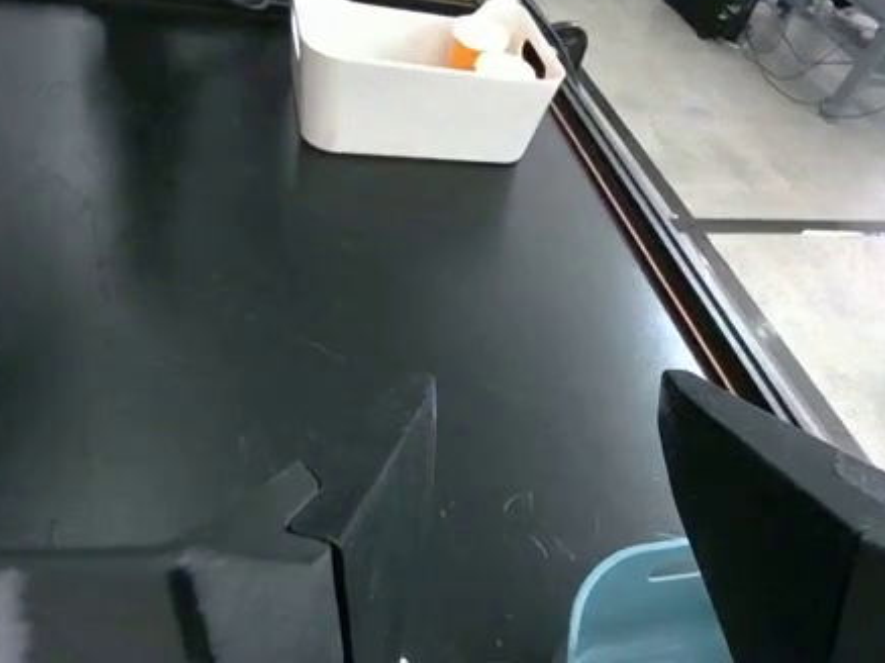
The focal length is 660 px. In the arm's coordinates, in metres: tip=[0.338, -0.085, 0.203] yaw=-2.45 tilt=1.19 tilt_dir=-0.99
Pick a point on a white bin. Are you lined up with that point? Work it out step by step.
White bin: at (413, 77)
Spot straight below the gripper: below the image
Gap right in the image ≈ -0.038 m
Gap up in the image ≈ 0.359 m
Image right, in the arm's axes = (cos(yaw), sin(yaw)) = (cos(-2.45), sin(-2.45)) = (-0.770, -0.638)
Image up, in the arm's axes = (-sin(yaw), cos(yaw)) = (0.638, -0.770)
Move = gap right × image right + gap up × image up = -0.038 × (-0.770, -0.638) + 0.359 × (0.638, -0.770) = (0.258, -0.252) m
Target = tip + move = (0.338, -0.085) + (0.258, -0.252) = (0.596, -0.337) m
Length of the move = √(0.258² + (-0.252)²) = 0.361 m
Lined up (within 0.02 m)? 0.361 ≥ 0.02, so no
